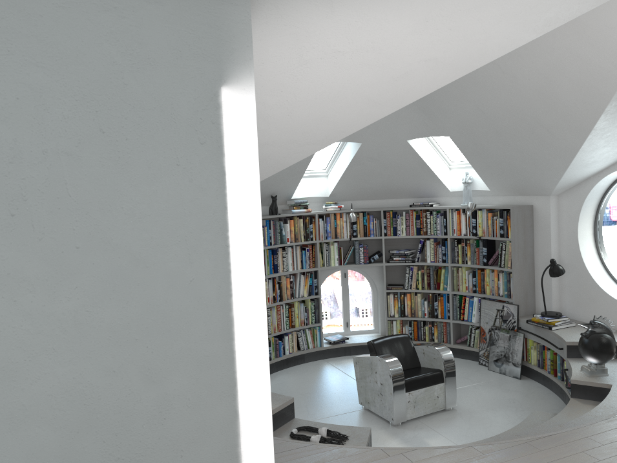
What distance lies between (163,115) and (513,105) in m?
3.84

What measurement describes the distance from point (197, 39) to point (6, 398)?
1.68 metres

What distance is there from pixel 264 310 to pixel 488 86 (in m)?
3.53

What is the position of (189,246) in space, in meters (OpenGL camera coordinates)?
(-0.53, -0.07, -2.55)

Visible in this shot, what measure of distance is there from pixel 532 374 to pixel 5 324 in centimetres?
610

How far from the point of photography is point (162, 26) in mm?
2448

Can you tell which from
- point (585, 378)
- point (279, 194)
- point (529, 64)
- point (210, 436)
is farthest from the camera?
point (279, 194)

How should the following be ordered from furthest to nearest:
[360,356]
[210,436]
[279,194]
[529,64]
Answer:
[279,194] > [360,356] > [529,64] > [210,436]

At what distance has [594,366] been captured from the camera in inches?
213

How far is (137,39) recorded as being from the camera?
241cm

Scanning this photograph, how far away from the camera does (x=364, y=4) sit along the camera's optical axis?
110 inches

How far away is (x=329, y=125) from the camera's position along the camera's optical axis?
12.9 feet

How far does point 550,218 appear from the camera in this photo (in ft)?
22.4

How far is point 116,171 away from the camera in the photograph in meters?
2.41

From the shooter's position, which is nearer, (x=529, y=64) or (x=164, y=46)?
(x=164, y=46)

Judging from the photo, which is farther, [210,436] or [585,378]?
[585,378]

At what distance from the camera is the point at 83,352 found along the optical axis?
241 centimetres

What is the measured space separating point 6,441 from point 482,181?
21.1 feet

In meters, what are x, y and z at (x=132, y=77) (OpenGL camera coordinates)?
(-0.74, 0.65, -2.41)

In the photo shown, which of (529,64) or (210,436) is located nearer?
(210,436)

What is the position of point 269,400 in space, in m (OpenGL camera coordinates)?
(-0.19, -0.80, -2.74)

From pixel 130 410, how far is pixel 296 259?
5367mm

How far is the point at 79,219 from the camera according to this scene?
237 centimetres
